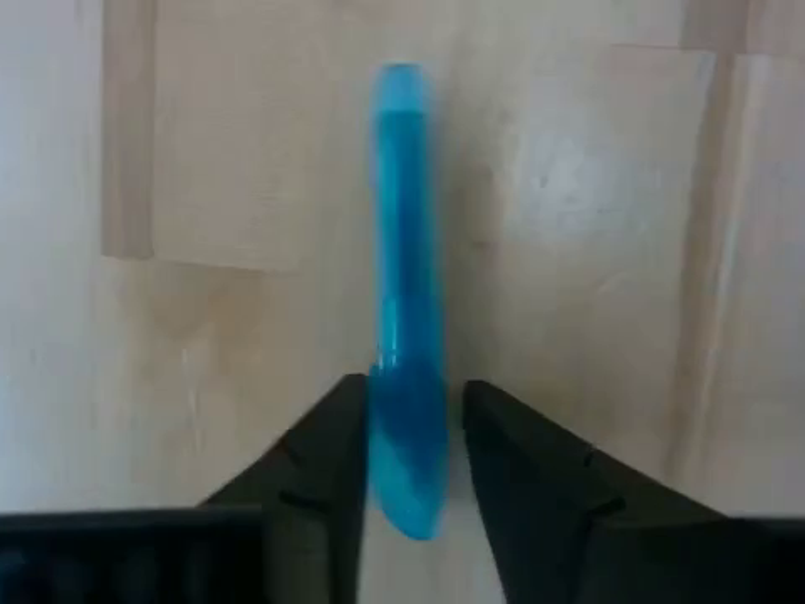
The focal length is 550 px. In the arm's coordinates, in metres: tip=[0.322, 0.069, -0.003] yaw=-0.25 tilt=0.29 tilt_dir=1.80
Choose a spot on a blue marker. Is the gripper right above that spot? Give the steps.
Blue marker: at (401, 302)
Going straight down, the gripper lands at: (424, 401)
Gap right in the picture ≈ -0.003 m
Gap up in the picture ≈ 0.022 m
Picture right, in the arm's axes = (cos(yaw), sin(yaw)) = (cos(-0.25), sin(-0.25)) = (0.969, -0.247)
Picture up, in the arm's axes = (-sin(yaw), cos(yaw)) = (0.247, 0.969)
Move = gap right · picture right + gap up · picture up = -0.003 · (0.969, -0.247) + 0.022 · (0.247, 0.969) = (0.003, 0.022) m
New position = tip + move = (0.322, 0.069) + (0.003, 0.022) = (0.325, 0.091) m
Distance to move = √(0.003² + 0.022²) = 0.022 m
Lined up (within 0.02 m)? 0.022 ≥ 0.02, so no
